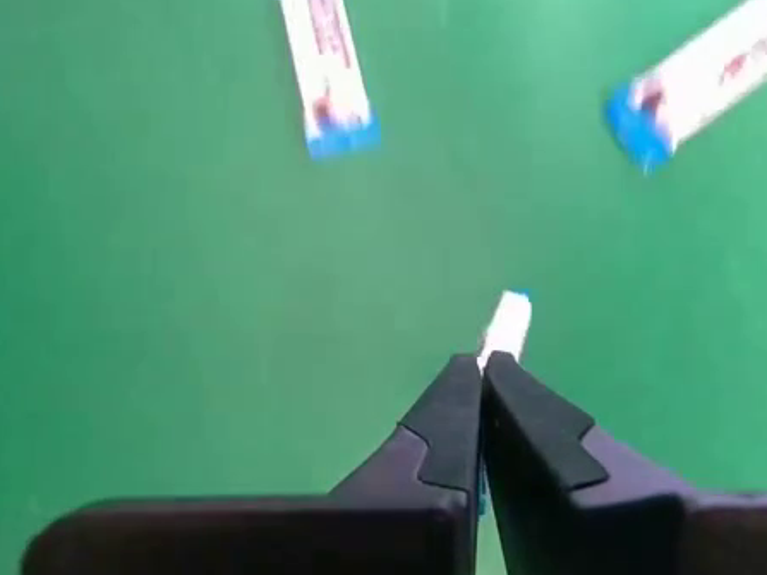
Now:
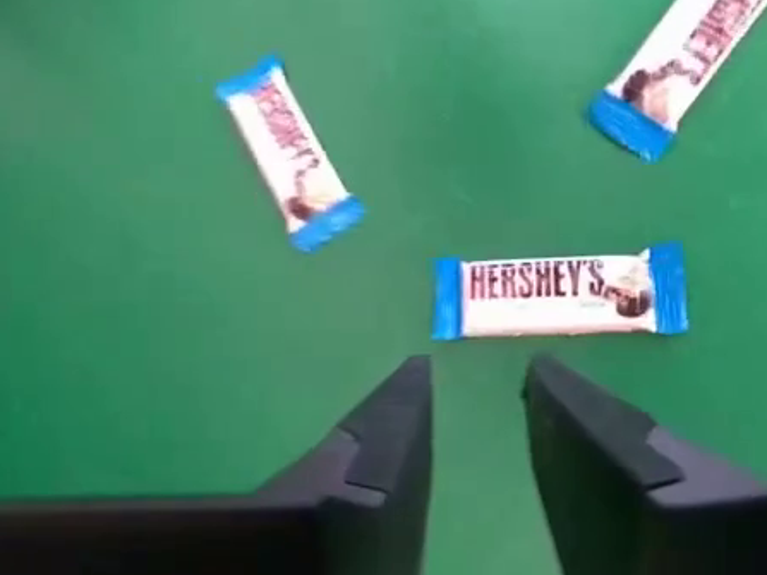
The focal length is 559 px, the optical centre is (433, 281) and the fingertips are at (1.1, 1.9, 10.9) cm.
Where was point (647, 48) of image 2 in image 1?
[669, 66]
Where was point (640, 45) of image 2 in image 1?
[666, 57]
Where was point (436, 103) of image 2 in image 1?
[475, 57]
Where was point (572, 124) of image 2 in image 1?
[588, 112]
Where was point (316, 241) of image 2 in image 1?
[328, 150]
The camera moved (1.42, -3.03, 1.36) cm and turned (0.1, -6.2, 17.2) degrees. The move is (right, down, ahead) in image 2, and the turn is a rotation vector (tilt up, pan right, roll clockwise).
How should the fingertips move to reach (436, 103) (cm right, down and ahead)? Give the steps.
Match in image 1: (475, 57)
Lens distortion: small
Without the rotation = (475, 57) rotated by (-0.1, 6.2, -17.2) degrees = (467, 45)
Shift in y = 45 - 103 = -58 px
Pixels from centre = 45 - 281 = -236 px
Depth = (focal length * move down - pixels from centre * move ahead) / shift = (559 * (-3.03) - (-236) * 1.36) / (-58) = (-1693.77 - (-320.96)) / (-58) = -1372.81 / (-58) = 23.7 cm
Right of the camera = (x - centre x) * depth / focal length = (436 - 433) * 23.7 / 559 = 0.1 cm
Down from the camera = (y - centre y) * depth / focal length = (103 - 281) * 23.7 / 559 = -7.5 cm
From the fingertips = (right, down, depth) - fingertips = (0.1, -7.5, 23.7) - (1.1, 1.9, 10.9) = (-1.0, -9.4, 12.8) cm
Between the fingers? no
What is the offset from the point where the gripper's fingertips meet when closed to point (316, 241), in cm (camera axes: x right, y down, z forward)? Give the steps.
Match in image 1: (328, 150)
Lens distortion: small
Without the rotation = (328, 150) rotated by (-0.1, 6.2, -17.2) degrees = (356, 181)
Shift in y = 181 - 241 = -60 px
Pixels from centre = 181 - 281 = -100 px
Depth = (focal length * move down - pixels from centre * move ahead) / shift = (559 * (-3.03) - (-100) * 1.36) / (-60) = (-1693.77 - (-136)) / (-60) = -1557.77 / (-60) = 26.0 cm
Right of the camera = (x - centre x) * depth / focal length = (316 - 433) * 26.0 / 559 = -5.4 cm
Down from the camera = (y - centre y) * depth / focal length = (241 - 281) * 26.0 / 559 = -1.9 cm
From the fingertips = (right, down, depth) - fingertips = (-5.4, -1.9, 26.0) - (1.1, 1.9, 10.9) = (-6.5, -3.8, 15.1) cm
Between the fingers? no
